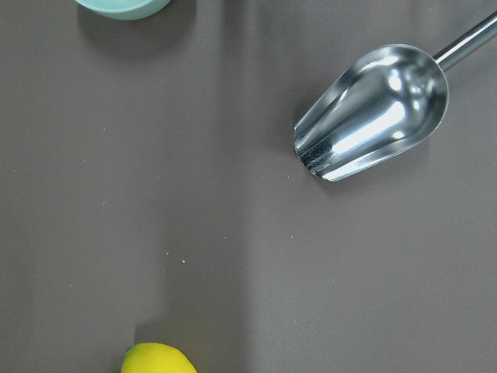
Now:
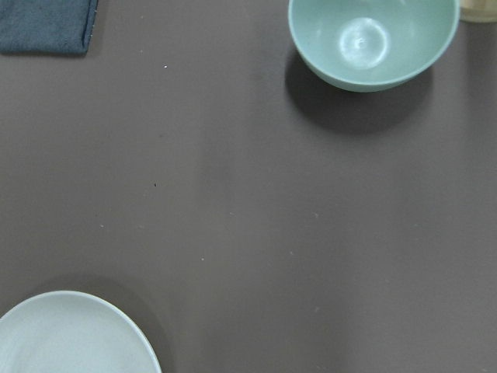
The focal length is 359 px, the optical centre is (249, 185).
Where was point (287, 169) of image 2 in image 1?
[81, 90]
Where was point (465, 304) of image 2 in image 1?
[216, 189]
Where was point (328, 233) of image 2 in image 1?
[115, 142]
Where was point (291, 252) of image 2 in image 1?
[86, 160]
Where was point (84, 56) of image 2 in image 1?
out of view
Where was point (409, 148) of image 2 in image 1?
[176, 68]
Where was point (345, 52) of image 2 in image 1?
out of view
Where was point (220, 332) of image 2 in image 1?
[33, 227]
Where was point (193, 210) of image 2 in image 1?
[7, 130]
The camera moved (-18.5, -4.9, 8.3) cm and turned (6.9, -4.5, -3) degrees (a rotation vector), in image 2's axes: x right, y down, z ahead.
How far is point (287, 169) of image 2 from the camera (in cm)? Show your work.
In image 1: (81, 90)
Lens distortion: small
Without the rotation = (81, 90) rotated by (-6.9, 4.5, 3) degrees = (122, 130)
Disparity in x = 122 - 287 = -165 px
Pixels from centre = 122 - 249 = -127 px
Depth = (focal length * move right - pixels from centre * move ahead) / disparity = (359 * (-18.5) - (-127) * 8.3) / (-165) = (-6641.5 - (-1054.1)) / (-165) = -5587.4 / (-165) = 33.9 cm
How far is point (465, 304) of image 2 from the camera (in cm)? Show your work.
In image 1: (216, 189)
Lens distortion: small
Without the rotation = (216, 189) rotated by (-6.9, 4.5, 3) degrees = (243, 231)
Disparity in x = 243 - 465 = -222 px
Pixels from centre = 243 - 249 = -6 px
Depth = (focal length * move right - pixels from centre * move ahead) / disparity = (359 * (-18.5) - (-6) * 8.3) / (-222) = (-6641.5 - (-49.8)) / (-222) = -6591.7 / (-222) = 29.7 cm
